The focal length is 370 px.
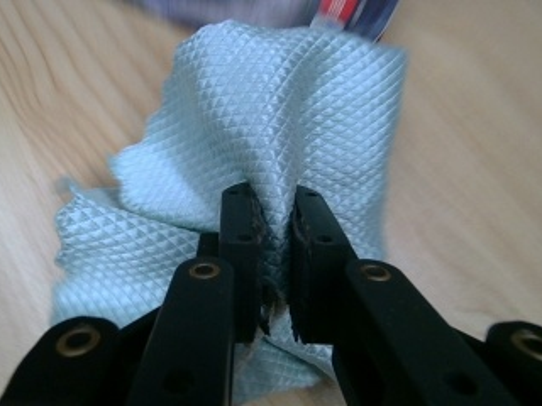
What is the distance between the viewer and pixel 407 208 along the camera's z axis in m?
0.152

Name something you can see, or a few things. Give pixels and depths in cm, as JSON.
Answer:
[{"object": "cloth", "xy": [287, 110], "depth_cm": 9.0}]

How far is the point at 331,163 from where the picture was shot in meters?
0.104

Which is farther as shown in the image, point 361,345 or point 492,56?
point 492,56

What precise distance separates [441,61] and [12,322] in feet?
0.660

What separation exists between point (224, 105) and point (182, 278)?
0.149 feet

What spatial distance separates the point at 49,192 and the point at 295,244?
94 mm

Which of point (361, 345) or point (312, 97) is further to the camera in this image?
point (312, 97)

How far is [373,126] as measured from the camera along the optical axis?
4.09 inches

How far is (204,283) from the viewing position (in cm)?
6.5

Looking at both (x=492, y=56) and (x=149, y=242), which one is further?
(x=492, y=56)

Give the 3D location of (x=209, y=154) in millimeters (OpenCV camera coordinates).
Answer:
(-17, -13, 99)

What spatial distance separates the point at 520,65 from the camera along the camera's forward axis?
0.599 ft

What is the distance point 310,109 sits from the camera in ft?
0.328

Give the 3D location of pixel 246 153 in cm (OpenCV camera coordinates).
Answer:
(-0.6, -1.2, 9.1)

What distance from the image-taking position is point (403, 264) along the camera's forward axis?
0.146 meters

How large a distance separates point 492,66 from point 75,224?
189 mm

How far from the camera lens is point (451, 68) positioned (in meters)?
0.174
